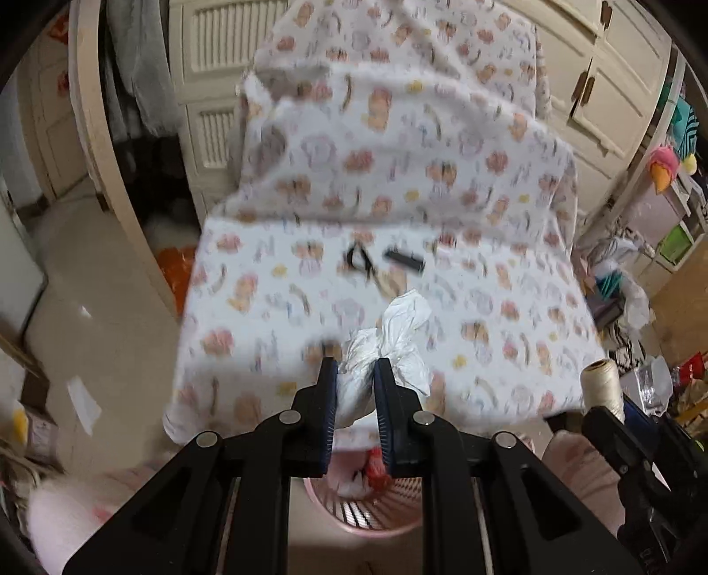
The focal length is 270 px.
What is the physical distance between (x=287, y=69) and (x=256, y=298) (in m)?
0.251

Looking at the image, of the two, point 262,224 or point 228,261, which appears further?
point 262,224

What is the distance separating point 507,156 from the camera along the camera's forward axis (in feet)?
0.835

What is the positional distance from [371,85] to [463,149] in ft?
0.409

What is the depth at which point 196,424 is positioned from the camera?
0.615 ft

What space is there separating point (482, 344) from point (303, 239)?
24.2 cm

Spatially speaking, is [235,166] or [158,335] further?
[158,335]

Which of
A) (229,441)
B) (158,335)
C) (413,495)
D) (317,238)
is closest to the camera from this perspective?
(229,441)

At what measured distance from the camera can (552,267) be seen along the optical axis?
0.386 metres

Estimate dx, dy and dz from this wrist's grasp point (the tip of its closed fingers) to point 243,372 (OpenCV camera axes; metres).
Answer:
(-0.095, 0.033, 0.087)

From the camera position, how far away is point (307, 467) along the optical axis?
0.062 meters

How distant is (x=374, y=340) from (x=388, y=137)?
21.3 centimetres

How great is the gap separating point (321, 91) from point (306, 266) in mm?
188

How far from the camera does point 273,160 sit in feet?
0.877

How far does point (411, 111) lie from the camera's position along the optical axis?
0.223 metres

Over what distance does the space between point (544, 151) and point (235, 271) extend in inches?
15.83

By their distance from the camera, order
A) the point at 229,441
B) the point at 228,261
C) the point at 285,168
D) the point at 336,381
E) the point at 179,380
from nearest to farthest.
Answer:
1. the point at 229,441
2. the point at 336,381
3. the point at 179,380
4. the point at 285,168
5. the point at 228,261

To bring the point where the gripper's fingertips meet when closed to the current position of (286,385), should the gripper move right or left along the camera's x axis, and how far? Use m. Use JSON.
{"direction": "left", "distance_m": 0.056}

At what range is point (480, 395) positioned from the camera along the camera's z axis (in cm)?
23.5

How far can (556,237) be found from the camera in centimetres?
36.1

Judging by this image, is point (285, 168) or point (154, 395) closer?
point (285, 168)

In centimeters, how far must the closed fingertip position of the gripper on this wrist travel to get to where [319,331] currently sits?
12.7

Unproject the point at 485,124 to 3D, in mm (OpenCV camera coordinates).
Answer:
(146, -187, 228)

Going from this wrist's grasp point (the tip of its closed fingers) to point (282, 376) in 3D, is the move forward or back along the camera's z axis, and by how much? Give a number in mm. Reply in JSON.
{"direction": "forward", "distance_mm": 91}

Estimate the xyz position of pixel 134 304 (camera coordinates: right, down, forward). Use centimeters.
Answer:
(-70.4, 3.0, 67.0)

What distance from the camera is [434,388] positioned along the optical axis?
0.769 ft

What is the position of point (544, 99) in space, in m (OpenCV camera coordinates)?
(0.394, -0.400, 0.339)
